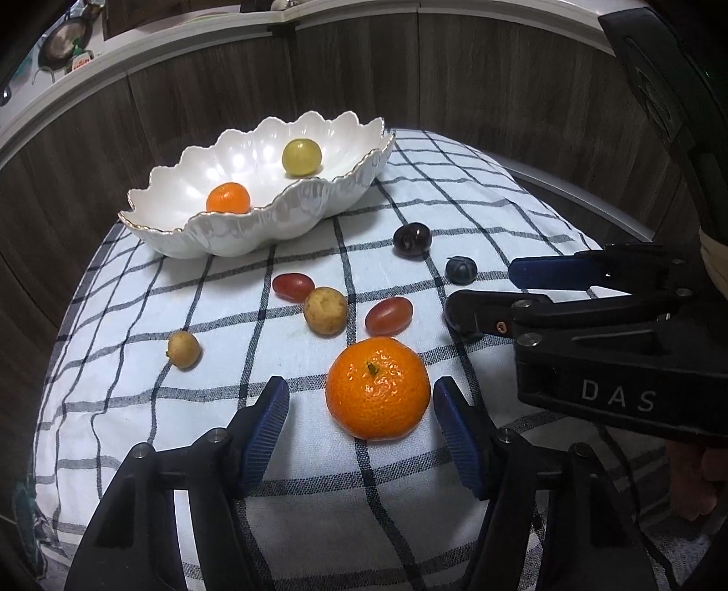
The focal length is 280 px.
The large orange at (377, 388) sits 10.0 cm from the camera.
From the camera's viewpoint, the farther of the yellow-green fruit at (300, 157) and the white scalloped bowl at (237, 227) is the yellow-green fruit.
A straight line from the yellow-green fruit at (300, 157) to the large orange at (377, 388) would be 27.1 cm long.
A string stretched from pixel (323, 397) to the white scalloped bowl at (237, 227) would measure 11.3 cm.
